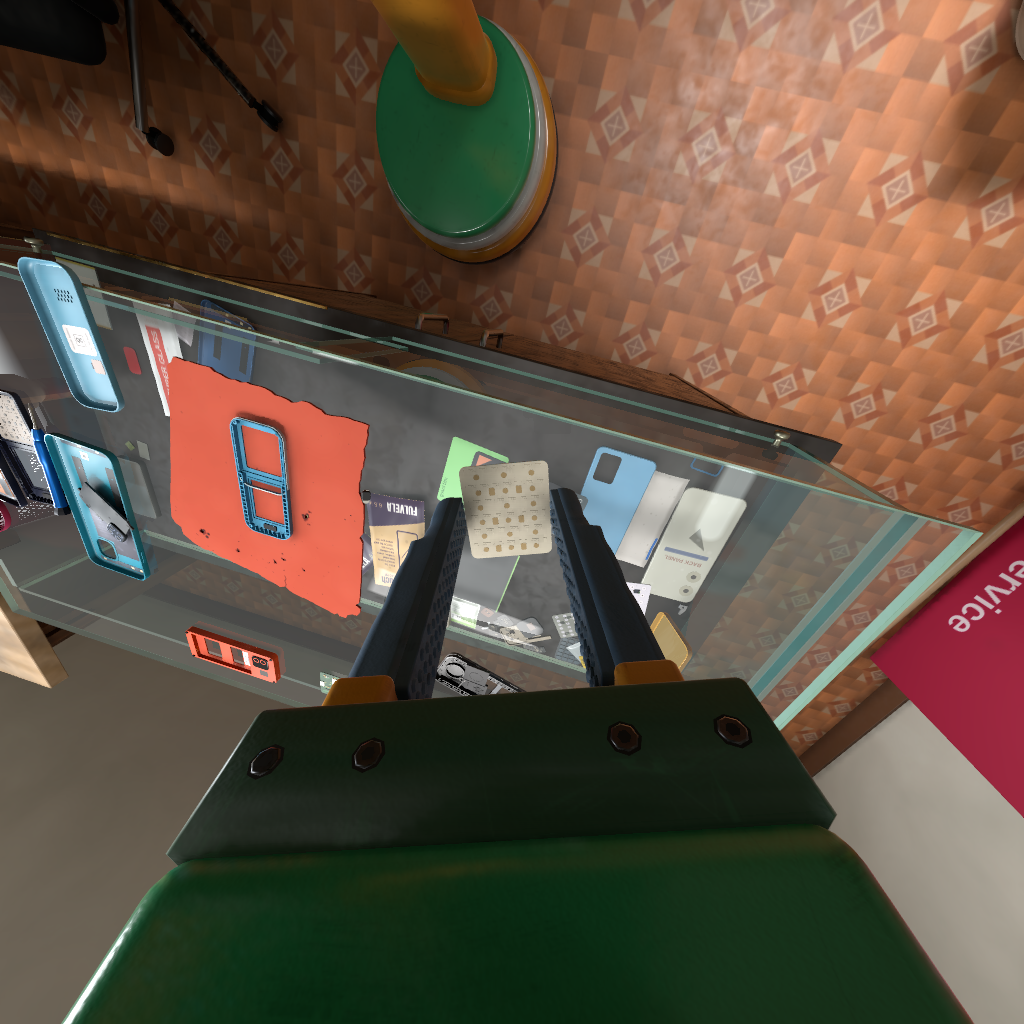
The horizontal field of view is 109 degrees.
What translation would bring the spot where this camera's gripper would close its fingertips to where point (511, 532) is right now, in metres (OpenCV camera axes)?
(0.002, 0.011, 0.003)

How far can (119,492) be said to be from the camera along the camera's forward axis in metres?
0.360

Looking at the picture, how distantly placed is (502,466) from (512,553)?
45 millimetres

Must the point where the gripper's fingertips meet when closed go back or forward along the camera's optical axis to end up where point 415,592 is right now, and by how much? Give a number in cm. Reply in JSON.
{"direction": "back", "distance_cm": 6.6}

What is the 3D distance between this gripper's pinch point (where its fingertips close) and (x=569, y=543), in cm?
5.3

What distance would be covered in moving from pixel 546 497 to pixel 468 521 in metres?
0.038

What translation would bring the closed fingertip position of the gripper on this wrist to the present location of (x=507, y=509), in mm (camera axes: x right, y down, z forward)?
(0, 0, -2)

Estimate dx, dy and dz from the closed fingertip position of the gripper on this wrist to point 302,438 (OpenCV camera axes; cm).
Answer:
(-17.0, -5.9, 13.1)

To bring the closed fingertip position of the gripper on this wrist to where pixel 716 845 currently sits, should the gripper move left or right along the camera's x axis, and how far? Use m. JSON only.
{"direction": "right", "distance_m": 0.025}

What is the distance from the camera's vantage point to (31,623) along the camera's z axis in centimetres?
56.3

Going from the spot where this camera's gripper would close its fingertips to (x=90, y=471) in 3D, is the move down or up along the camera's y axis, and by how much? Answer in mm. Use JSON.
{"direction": "up", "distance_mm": 39}

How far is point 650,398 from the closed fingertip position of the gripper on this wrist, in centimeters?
30.2

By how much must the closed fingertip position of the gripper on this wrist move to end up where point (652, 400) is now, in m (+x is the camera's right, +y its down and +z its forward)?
(0.156, -0.121, 0.230)

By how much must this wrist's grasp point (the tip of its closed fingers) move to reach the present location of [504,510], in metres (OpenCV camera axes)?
(-0.001, 0.000, -0.001)

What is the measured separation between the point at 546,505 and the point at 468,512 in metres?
0.036

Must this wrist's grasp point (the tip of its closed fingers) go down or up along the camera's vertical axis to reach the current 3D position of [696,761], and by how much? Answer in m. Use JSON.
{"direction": "down", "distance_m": 0.034}

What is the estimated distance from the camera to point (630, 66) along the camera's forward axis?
2.673 feet

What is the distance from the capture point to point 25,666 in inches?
23.36

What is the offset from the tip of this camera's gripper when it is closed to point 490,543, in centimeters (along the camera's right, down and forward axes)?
(-0.8, 1.6, 0.6)

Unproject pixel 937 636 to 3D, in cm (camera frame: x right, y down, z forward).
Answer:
(140.0, 41.0, 119.8)
